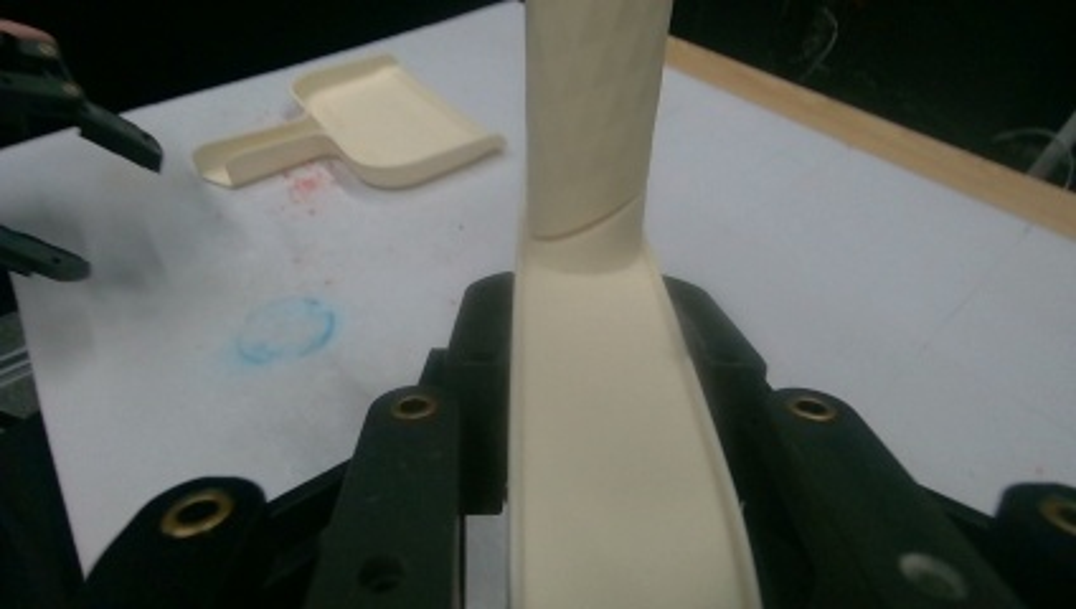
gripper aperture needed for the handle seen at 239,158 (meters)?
about 0.030 m
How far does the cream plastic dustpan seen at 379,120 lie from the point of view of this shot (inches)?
about 16.8 in
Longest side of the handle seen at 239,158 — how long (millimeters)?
about 85 mm
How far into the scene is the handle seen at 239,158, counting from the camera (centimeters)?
about 35.7 cm
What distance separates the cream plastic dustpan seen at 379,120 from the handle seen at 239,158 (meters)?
about 0.111 m
